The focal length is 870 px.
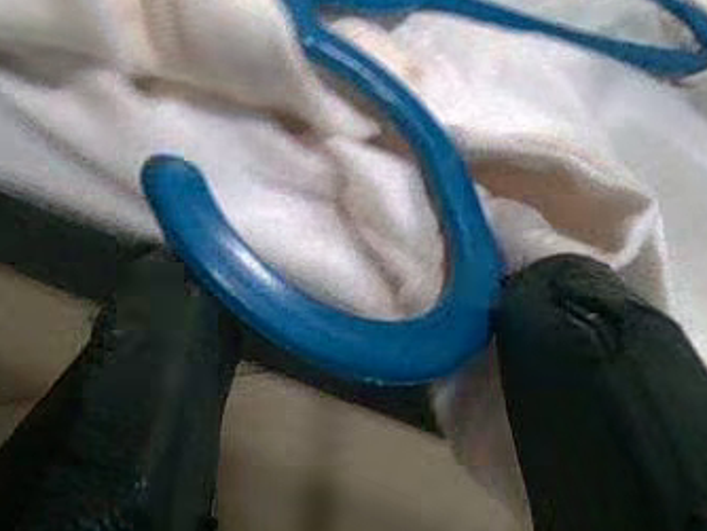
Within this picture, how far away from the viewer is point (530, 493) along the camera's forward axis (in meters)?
0.09

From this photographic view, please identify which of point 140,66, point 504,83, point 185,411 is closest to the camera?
point 185,411

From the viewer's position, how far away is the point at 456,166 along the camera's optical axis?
0.12 meters

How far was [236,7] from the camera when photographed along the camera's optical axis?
0.354 ft

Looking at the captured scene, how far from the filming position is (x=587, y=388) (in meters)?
0.08

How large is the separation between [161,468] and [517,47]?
0.446ft

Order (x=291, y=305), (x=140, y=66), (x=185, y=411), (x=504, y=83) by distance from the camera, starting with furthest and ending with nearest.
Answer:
1. (x=504, y=83)
2. (x=140, y=66)
3. (x=291, y=305)
4. (x=185, y=411)

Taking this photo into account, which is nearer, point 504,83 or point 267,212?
point 267,212

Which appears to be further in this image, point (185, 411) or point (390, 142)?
point (390, 142)

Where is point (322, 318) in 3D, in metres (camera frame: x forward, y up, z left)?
(0.092, -0.006, 0.003)

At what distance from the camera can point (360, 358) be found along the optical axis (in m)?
0.09

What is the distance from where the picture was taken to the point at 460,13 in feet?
0.57

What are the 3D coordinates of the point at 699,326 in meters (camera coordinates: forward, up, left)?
(0.147, -0.010, -0.057)

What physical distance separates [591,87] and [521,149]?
0.231 ft

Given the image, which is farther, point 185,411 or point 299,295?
point 299,295

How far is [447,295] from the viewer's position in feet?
0.34

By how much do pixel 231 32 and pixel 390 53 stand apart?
4.5 cm

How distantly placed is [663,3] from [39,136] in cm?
20.6

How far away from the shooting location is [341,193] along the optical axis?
0.12 m

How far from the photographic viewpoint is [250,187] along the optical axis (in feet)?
0.39

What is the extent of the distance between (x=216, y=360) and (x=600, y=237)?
2.43 inches

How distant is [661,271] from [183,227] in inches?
2.56

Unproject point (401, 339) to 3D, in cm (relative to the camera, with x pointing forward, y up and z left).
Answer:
(9.4, -0.8, -0.5)
